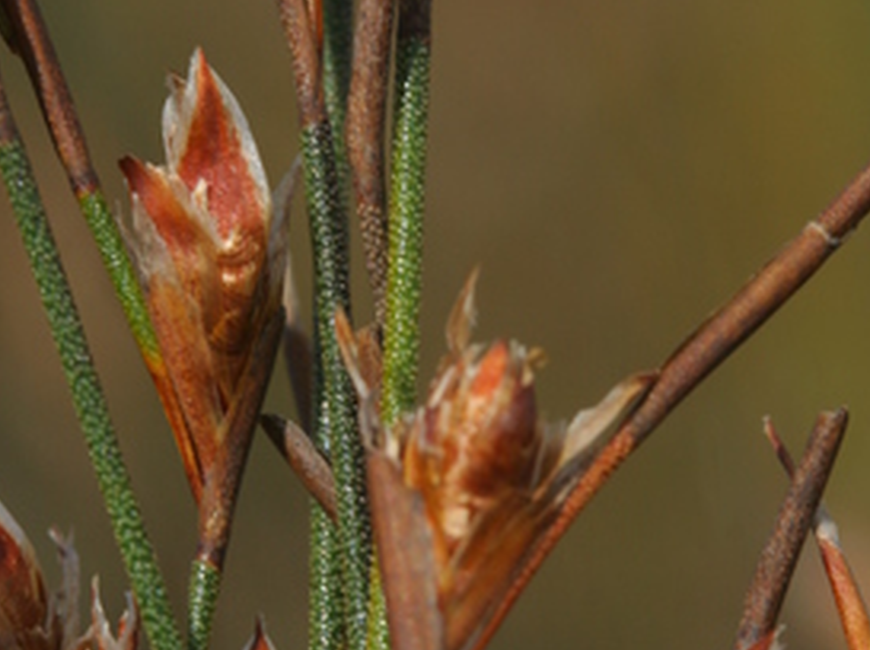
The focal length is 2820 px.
length the dried flower head @ [208, 246] please
Tell me briefly.
Answer: The estimate for the length of the dried flower head @ [208, 246] is 1.1 centimetres.
I need the width of the dried flower head @ [208, 246]. Tell me briefly.
Answer: The real-world width of the dried flower head @ [208, 246] is close to 0.4 centimetres.
Along the viewing direction, how far away is the green stem @ [377, 619]? Tell me briefly.
Answer: Looking through the camera, the green stem @ [377, 619] is about 6.9 centimetres away.
